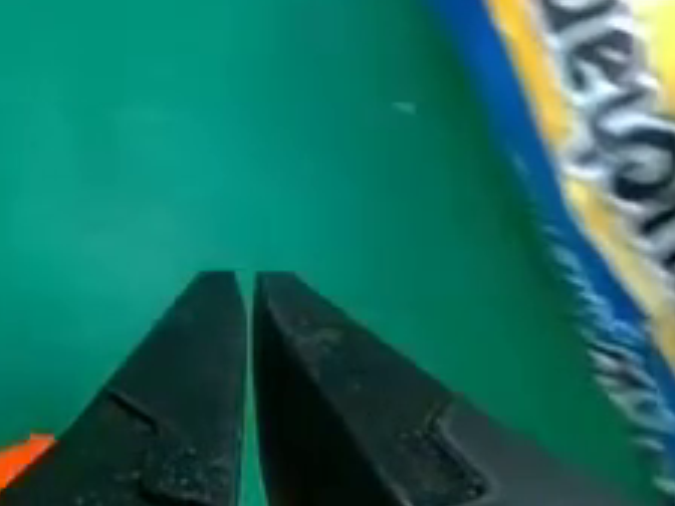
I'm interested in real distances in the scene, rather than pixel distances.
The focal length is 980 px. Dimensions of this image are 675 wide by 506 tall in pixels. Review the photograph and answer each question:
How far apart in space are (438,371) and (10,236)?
0.078 meters

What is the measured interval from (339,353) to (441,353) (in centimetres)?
8.8

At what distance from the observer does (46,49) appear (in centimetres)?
17.5

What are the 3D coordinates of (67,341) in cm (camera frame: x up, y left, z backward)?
(-1.6, 4.8, -17.2)

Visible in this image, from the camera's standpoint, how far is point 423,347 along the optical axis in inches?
6.80

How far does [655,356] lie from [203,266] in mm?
72

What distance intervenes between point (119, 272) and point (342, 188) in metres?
0.042

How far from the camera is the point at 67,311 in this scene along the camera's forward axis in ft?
0.565

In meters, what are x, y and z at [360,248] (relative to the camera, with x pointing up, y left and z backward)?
(0.001, -0.003, -0.174)

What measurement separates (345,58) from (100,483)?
124 mm

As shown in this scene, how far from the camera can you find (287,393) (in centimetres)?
8.9

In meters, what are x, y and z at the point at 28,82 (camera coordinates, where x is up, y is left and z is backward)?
(0.031, 0.057, -0.175)

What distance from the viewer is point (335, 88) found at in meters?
0.176

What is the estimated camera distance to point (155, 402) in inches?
2.92

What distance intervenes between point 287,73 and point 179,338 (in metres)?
0.098

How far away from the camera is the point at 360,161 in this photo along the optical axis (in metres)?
0.175

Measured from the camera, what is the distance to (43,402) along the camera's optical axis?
6.73 inches

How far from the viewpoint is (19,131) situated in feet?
0.572
